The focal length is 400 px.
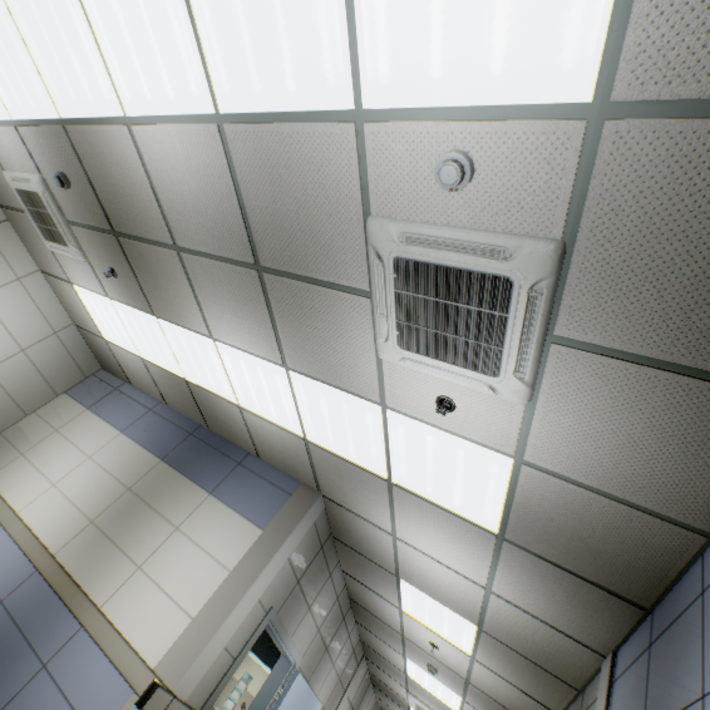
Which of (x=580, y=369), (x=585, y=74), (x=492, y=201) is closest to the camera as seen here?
(x=585, y=74)

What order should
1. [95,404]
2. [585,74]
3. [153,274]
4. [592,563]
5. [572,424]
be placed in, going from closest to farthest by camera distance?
[585,74] → [572,424] → [592,563] → [153,274] → [95,404]

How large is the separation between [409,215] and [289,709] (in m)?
6.63

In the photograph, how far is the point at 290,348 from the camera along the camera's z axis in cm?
337

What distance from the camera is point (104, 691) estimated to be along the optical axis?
3.60 meters

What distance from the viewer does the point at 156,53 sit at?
2.29 metres

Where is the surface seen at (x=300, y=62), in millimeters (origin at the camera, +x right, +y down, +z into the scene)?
(-264, -1409, 1855)

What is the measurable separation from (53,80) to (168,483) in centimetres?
438

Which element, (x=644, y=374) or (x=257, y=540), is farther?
(x=257, y=540)

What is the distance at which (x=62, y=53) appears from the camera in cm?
275

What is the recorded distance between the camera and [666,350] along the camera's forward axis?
1.76m

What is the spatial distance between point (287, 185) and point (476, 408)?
1.81 m

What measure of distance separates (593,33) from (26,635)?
6141mm

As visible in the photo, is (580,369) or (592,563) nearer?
(580,369)

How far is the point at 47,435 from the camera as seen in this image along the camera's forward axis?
6.05m

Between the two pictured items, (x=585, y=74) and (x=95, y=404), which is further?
(x=95, y=404)

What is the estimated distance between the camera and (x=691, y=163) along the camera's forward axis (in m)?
1.35

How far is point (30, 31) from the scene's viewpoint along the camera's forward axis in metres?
2.80

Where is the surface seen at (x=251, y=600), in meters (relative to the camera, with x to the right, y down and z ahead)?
(-1.06, 2.48, 4.19)

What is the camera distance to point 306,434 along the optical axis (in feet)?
13.6

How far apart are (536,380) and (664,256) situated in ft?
2.87

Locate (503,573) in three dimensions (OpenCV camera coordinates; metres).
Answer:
(1.28, 1.89, 3.61)

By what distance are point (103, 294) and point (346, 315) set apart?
3955 millimetres
